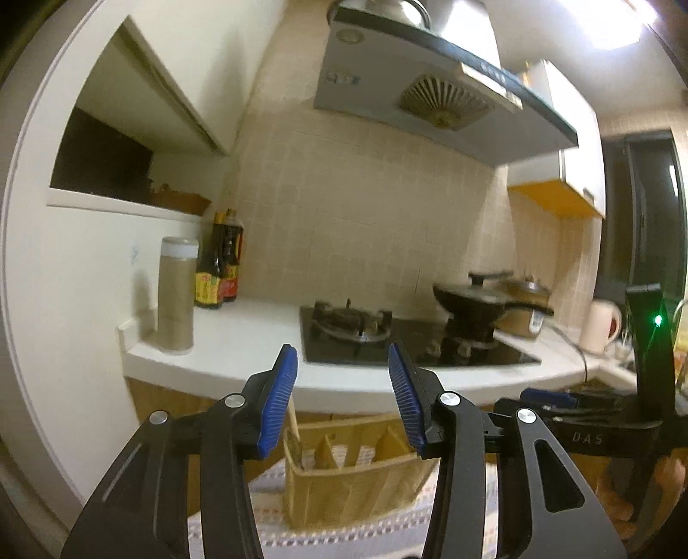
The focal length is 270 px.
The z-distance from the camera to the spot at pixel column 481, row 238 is 43 inches.
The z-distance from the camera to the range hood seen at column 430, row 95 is 27 inches.
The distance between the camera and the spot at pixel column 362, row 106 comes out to 33 inches.
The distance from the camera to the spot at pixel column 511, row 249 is 44 inches.
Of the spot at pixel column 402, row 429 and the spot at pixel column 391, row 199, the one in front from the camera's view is the spot at pixel column 402, row 429.
